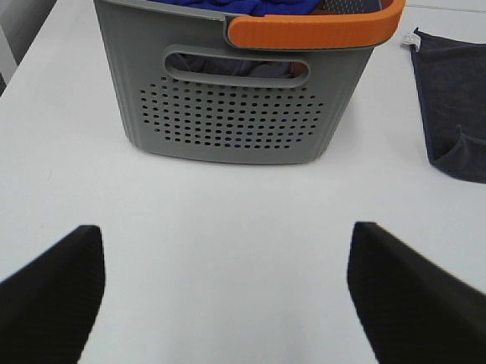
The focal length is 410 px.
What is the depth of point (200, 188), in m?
0.433
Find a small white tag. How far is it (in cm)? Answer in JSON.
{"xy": [410, 39], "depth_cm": 63.0}
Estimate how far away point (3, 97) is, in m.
0.501
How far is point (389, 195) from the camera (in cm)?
44.4
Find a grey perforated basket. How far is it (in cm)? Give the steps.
Position in the image: (180, 114)
Edges: (102, 35), (334, 129)
Span in the image = sqrt((334 - 102)**2 + (129 - 35)**2) = 250 px
Physical span ~ 23.5 cm
Depth = focal length * physical span / span in the image = 410 * 23.5 / 250 = 38.5 cm
